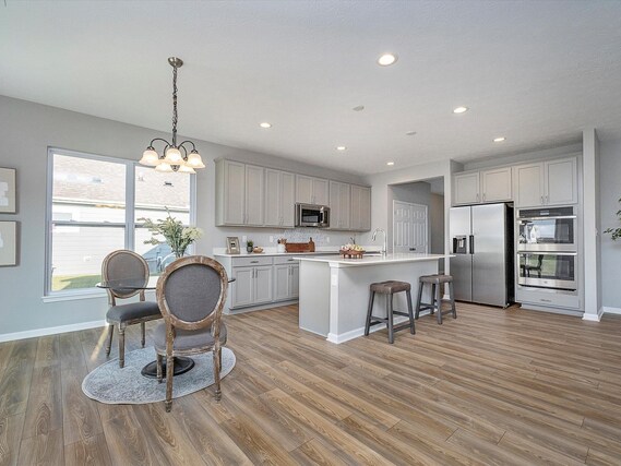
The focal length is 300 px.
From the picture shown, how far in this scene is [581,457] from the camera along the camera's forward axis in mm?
1620

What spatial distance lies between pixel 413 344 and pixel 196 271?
2521 millimetres

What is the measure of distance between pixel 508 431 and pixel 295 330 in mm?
2456

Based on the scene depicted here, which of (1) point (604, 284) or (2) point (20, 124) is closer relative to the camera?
(2) point (20, 124)

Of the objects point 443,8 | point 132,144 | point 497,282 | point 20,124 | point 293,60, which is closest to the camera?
point 443,8

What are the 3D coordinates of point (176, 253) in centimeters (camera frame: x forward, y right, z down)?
(263, -120, 18)

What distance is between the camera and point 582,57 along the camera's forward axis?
8.62 feet

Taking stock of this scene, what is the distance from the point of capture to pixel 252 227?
5.49m

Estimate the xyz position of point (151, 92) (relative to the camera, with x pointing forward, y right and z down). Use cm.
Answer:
(324, -175, -155)

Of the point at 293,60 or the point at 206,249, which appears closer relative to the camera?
the point at 293,60

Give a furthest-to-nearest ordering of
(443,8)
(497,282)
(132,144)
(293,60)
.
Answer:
(497,282)
(132,144)
(293,60)
(443,8)

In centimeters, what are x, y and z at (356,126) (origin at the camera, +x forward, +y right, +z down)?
(424, 65, -152)

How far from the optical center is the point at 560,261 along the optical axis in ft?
15.5

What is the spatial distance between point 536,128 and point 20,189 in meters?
6.74

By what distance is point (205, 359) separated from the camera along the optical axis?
291 centimetres

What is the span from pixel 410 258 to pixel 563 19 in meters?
2.75

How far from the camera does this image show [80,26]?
224cm

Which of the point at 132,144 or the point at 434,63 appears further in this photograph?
the point at 132,144

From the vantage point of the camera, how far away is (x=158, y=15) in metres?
2.12

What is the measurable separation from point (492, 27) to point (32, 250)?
5.16m

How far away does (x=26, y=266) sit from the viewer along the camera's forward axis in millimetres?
3452

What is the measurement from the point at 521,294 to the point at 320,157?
4.28 m

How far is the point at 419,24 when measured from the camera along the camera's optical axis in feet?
7.30
